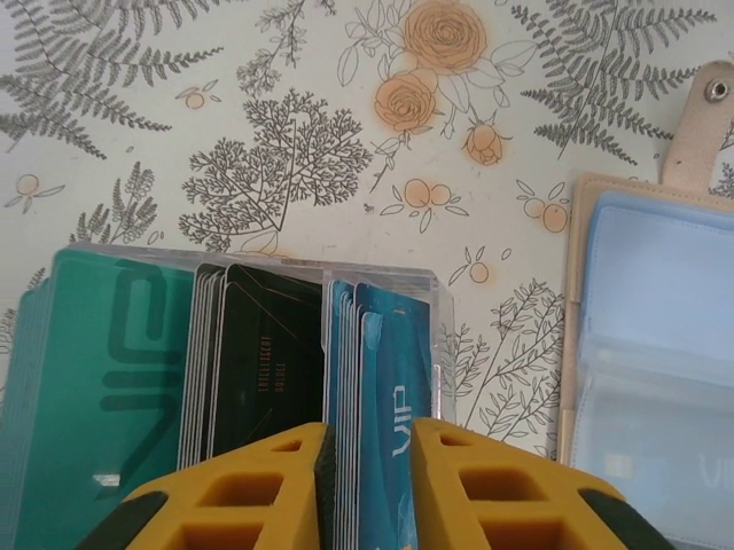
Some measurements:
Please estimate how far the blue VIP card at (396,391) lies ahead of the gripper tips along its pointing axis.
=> 3.8 cm.
